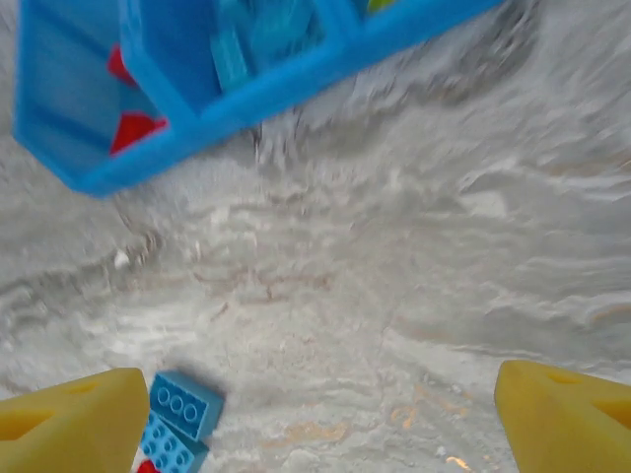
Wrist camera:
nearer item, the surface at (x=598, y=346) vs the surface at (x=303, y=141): surface at (x=598, y=346)
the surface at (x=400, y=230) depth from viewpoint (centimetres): 29.6
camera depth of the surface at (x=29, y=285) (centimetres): 47.1
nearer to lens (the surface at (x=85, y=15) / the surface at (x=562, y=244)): surface at (x=562, y=244)
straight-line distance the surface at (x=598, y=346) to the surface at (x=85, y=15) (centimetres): 58.6
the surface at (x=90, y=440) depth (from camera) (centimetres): 7.2
